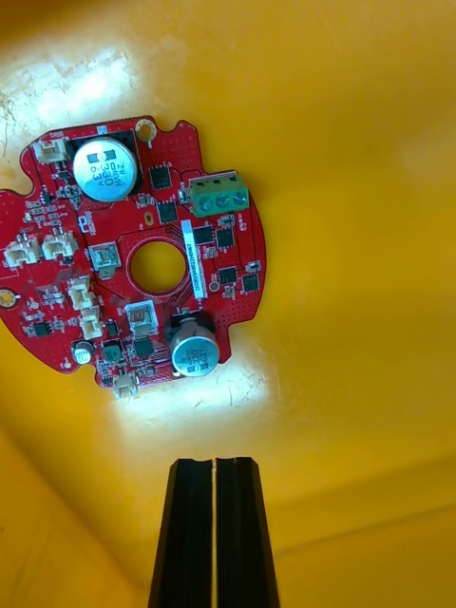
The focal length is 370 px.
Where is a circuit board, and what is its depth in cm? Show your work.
Position in the image: (133, 275)
Endpoints: (133, 119), (133, 393)
Size in pixels = 393 − 119 = 274 px
Actual size ≈ 9.8 cm
Distance = focal length × actual size ÷ size in pixels = 370 × 9.8 ÷ 274 = 13.2 cm
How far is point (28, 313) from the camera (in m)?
0.12
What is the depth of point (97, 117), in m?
0.11
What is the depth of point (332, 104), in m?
0.11
